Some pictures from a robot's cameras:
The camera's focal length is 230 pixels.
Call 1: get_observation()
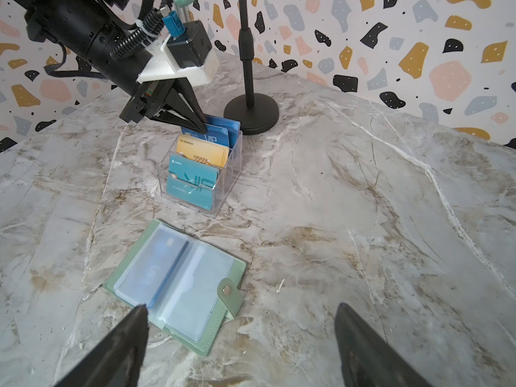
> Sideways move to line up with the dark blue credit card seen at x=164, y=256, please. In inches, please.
left 4 in
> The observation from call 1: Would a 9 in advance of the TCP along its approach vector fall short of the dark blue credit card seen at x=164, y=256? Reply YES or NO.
NO
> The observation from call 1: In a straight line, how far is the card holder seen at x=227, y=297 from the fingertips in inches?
roughly 6 in
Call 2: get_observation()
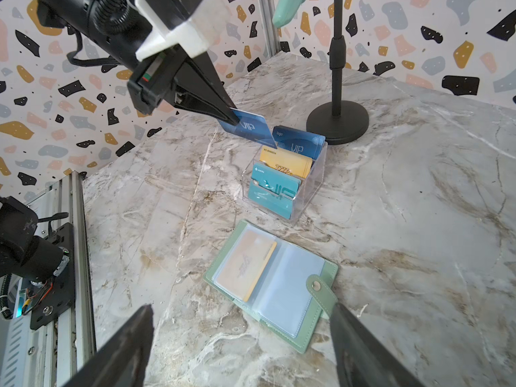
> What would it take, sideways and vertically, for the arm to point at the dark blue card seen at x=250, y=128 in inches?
right 1 in; up 1 in
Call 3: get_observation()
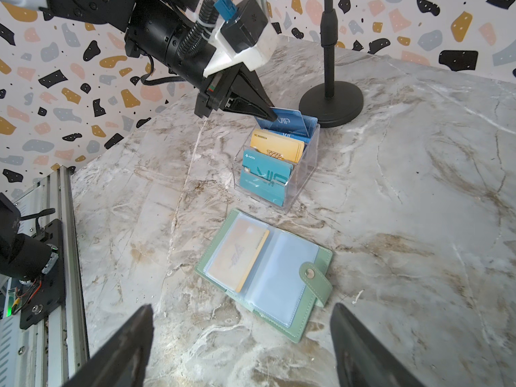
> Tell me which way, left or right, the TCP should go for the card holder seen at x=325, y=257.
right
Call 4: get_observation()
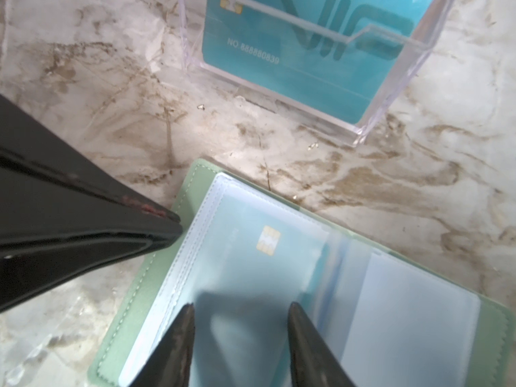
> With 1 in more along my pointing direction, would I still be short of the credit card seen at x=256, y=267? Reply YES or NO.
NO
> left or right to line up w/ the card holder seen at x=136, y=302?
left
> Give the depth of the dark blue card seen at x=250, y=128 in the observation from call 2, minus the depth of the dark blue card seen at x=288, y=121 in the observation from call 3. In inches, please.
-4 in
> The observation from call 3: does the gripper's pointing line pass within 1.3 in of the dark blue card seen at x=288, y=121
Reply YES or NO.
NO
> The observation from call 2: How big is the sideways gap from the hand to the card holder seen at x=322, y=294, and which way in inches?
right 4 in
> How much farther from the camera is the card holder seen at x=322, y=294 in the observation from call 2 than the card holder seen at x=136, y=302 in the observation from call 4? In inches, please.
6 in
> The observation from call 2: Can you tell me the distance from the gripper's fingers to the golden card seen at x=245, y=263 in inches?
roughly 9 in
